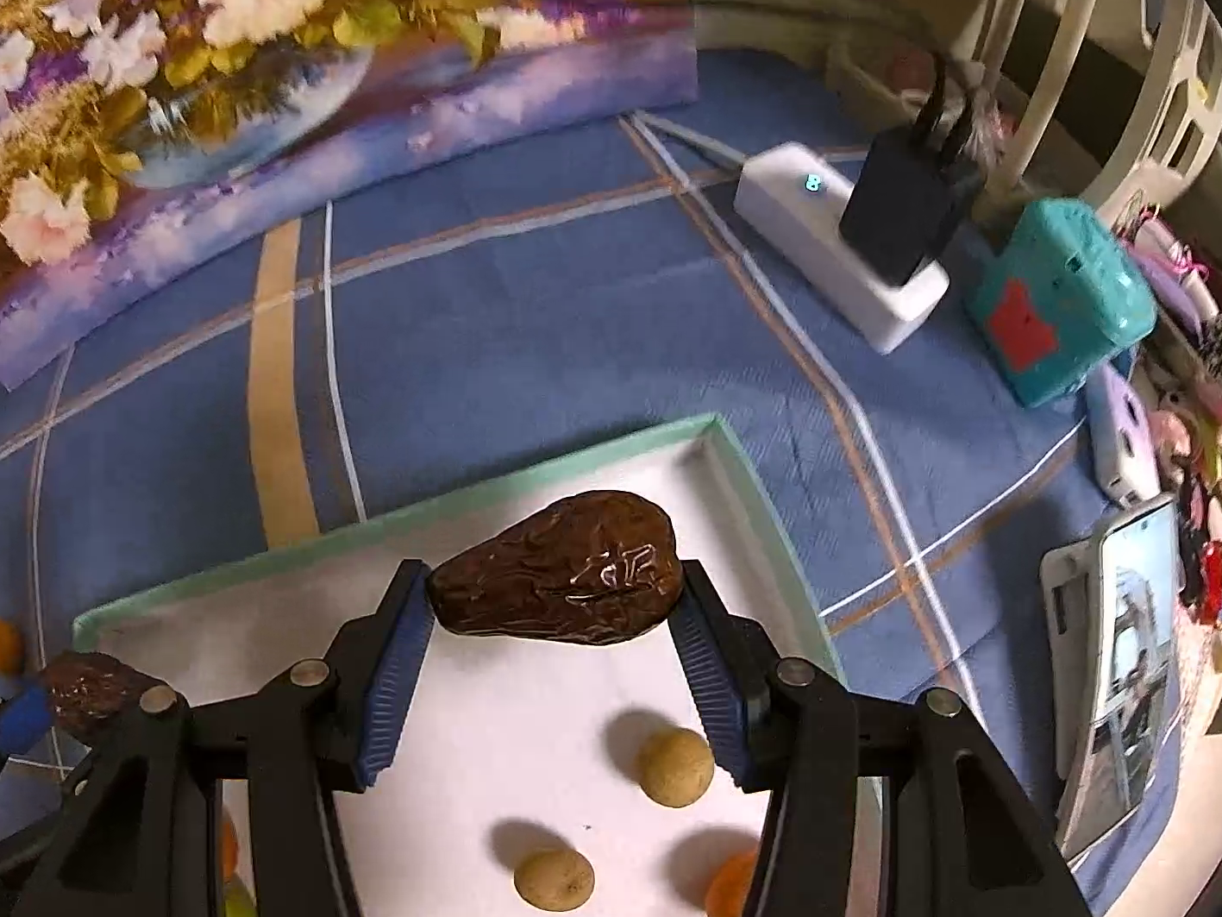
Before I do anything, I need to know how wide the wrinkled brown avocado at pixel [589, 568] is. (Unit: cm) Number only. 2.7
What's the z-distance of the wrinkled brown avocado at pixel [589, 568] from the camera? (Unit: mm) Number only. 96
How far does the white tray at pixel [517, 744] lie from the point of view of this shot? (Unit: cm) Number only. 15.7
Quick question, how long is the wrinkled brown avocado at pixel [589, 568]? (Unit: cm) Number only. 5.0
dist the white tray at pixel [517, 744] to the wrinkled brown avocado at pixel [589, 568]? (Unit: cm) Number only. 10.2
